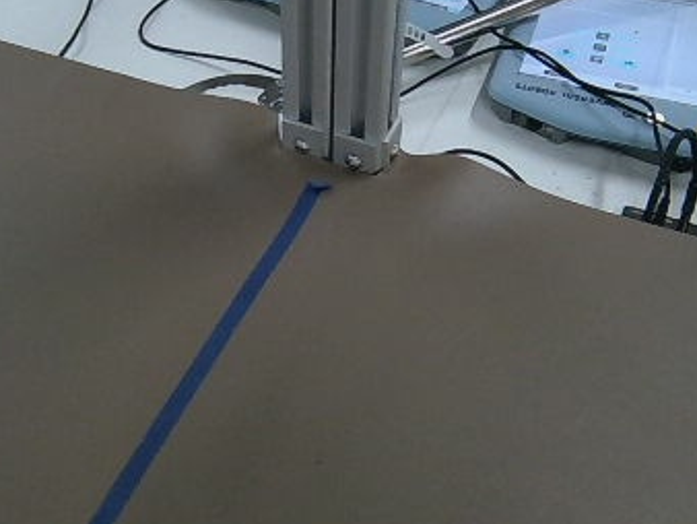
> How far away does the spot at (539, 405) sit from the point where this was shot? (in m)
It's roughly 0.454 metres from the lens.
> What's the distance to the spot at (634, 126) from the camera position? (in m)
It's about 0.709 metres away.
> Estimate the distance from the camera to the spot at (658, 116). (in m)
0.711 metres or so.
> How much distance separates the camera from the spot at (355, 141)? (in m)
Its depth is about 0.542 metres.
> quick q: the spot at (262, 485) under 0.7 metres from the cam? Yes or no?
yes
